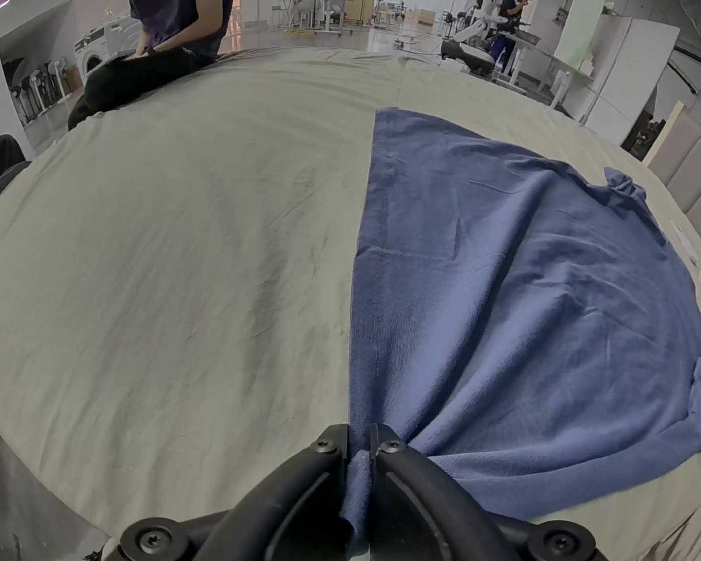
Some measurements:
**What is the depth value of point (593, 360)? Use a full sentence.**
Point (593, 360) appears at a camera distance of 6.5 in.

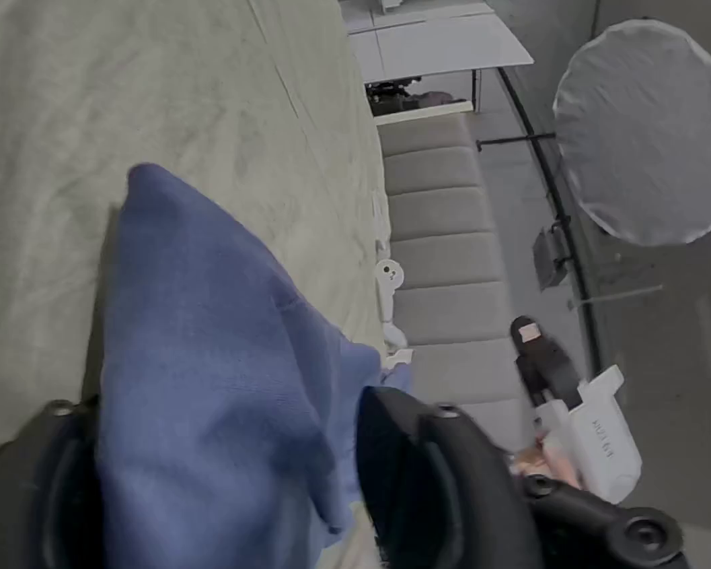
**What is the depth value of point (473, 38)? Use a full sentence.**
Point (473, 38) appears at a camera distance of 107.3 in.

